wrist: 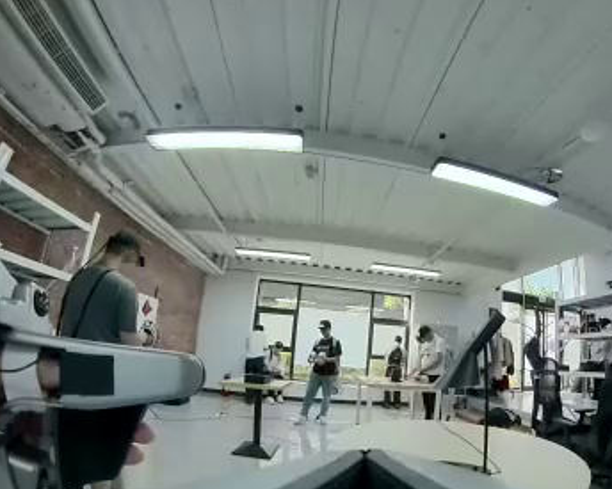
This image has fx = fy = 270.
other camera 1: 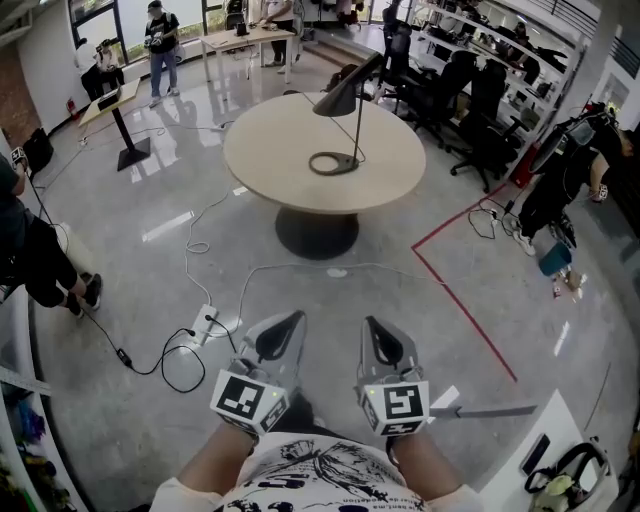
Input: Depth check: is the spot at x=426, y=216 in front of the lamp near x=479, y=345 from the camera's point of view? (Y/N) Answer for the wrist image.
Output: N
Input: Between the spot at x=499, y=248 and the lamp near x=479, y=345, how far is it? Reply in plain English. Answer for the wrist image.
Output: ~307 cm
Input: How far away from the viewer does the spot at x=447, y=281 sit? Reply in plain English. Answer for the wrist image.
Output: Roughly 404 cm from the viewpoint.
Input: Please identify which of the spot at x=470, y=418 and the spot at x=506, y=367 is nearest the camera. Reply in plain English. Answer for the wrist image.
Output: Going with the spot at x=470, y=418.
